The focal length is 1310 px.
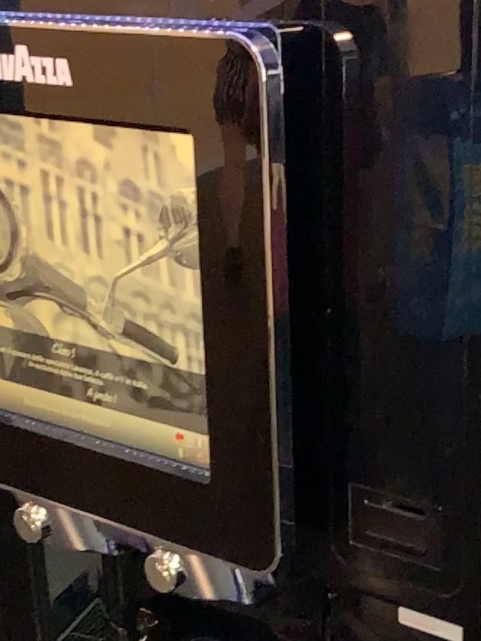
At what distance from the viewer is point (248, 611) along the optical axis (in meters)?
1.16

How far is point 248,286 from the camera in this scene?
96 centimetres

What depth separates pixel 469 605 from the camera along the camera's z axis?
3.25ft

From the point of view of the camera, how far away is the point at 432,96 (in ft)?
2.88

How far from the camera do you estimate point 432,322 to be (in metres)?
0.93

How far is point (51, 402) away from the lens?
1.17 meters
